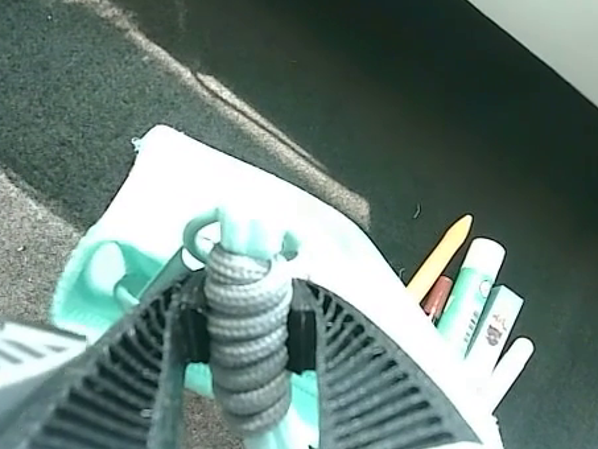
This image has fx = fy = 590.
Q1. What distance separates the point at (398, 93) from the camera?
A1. 39.4 cm

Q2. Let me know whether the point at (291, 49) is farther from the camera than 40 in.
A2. No

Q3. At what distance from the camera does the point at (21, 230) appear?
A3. 30.7 cm

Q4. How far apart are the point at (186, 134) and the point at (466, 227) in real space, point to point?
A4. 18.2 cm

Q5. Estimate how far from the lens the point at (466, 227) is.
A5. 37.6 cm

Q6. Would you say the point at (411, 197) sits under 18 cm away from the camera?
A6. No

